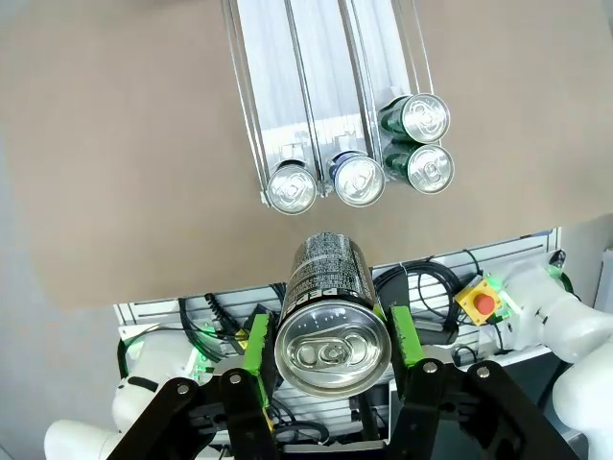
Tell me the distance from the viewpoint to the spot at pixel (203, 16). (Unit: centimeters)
41.6 cm

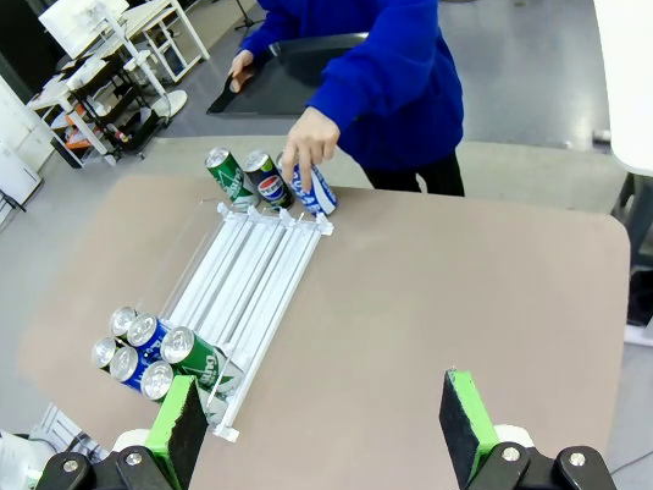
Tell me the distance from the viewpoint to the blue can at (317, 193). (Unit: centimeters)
71.7 cm

